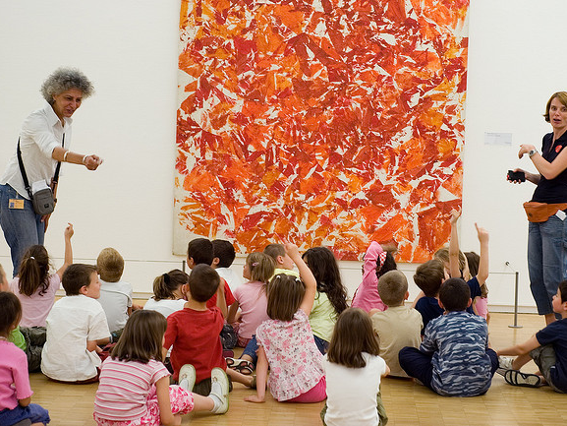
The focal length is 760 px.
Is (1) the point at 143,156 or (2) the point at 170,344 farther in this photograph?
(1) the point at 143,156

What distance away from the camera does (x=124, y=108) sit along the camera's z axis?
851 centimetres

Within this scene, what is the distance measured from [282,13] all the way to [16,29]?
3.01 m

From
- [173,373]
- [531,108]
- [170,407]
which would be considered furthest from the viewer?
[531,108]

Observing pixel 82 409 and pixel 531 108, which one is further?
pixel 531 108

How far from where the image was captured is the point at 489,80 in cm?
832

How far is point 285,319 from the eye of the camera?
15.1 ft

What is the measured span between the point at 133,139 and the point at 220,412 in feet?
15.6

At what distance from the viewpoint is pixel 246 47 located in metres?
8.35

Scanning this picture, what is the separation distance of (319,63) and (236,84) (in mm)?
950

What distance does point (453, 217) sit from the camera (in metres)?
5.60

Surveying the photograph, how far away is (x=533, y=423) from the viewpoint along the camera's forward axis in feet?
14.3

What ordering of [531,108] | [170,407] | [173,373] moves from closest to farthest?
[170,407]
[173,373]
[531,108]

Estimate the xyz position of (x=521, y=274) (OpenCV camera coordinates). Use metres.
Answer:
(2.64, 0.69, 8.38)

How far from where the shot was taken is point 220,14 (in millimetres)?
8356

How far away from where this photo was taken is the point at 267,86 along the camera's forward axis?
329 inches

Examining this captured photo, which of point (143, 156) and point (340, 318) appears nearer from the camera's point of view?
point (340, 318)

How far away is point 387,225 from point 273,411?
13.8 ft

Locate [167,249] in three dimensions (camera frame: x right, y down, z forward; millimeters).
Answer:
(-1310, 411, 8563)

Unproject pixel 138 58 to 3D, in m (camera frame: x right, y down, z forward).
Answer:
(-1.63, -1.72, 8.47)

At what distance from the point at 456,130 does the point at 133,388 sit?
548 centimetres

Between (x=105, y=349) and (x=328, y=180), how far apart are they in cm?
385

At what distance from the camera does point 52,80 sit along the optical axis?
5788 millimetres
